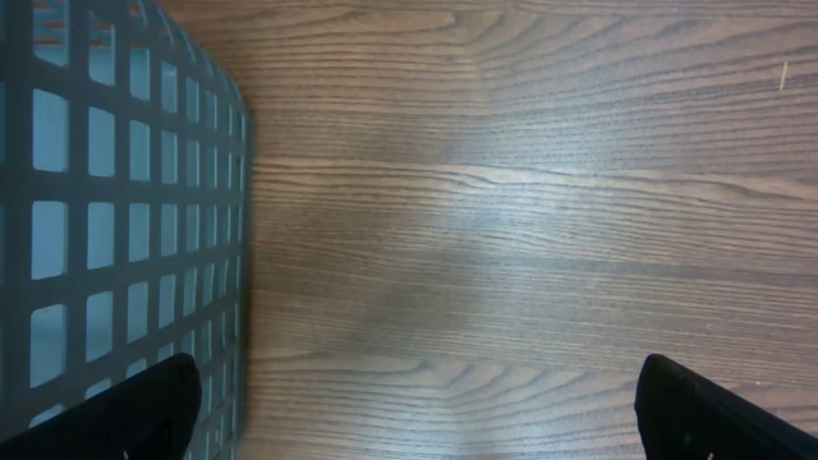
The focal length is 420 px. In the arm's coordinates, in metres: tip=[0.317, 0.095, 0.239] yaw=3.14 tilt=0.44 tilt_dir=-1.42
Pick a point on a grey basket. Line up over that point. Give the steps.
Grey basket: at (125, 133)
Going straight down, the gripper lands at: (431, 266)
Error right in the picture ≈ -0.139 m
Error up in the picture ≈ 0.078 m
Picture right, in the arm's axes = (cos(yaw), sin(yaw)) = (cos(3.14), sin(3.14)) = (-1.000, 0.002)
Picture up, in the arm's axes = (-sin(yaw), cos(yaw)) = (-0.002, -1.000)
Move = error right × picture right + error up × picture up = -0.139 × (-1.000, 0.002) + 0.078 × (-0.002, -1.000) = (0.139, -0.078) m
Goal = tip + move = (0.317, 0.095) + (0.139, -0.078) = (0.456, 0.017) m
Distance to move = √(0.139² + (-0.078)²) = 0.159 m
Lined up to begin with (within 0.02 m)? 0.159 ≥ 0.02, so no
